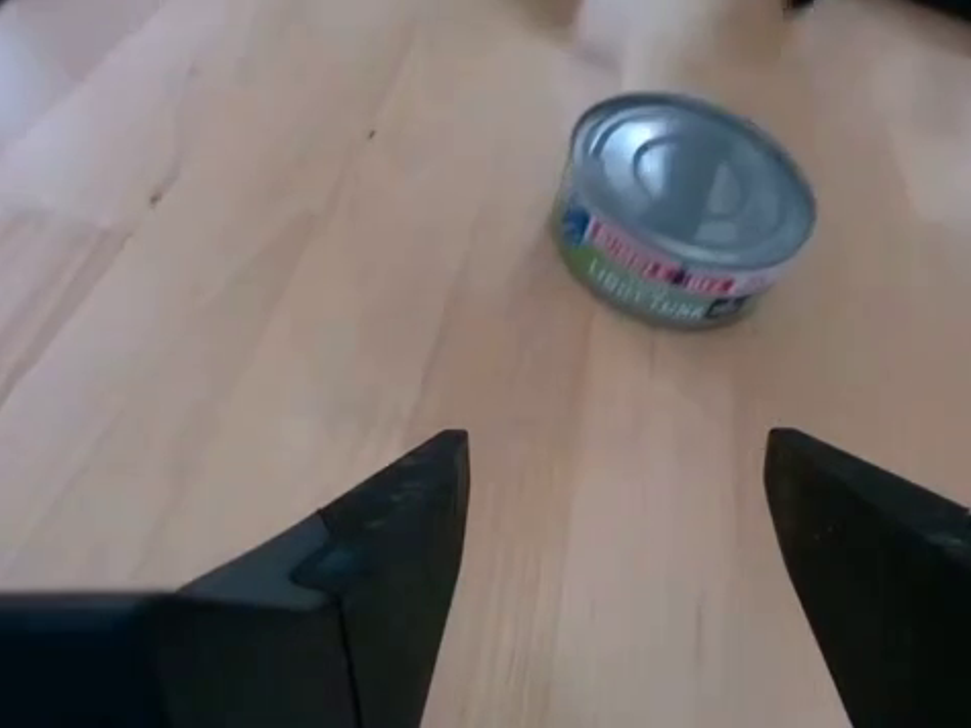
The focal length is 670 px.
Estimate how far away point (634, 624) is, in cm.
16.0
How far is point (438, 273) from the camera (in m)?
0.213
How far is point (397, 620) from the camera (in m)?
0.075
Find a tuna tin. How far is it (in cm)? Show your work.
Position in the image: (685, 207)
Edges: (568, 163), (788, 261)
Span in the image = sqrt((788 - 568)**2 + (261 - 163)**2) = 241 px
Actual span ~ 7.6 cm
Distance = focal length * actual span / span in the image = 670 * 7.6 / 241 = 21.1 cm
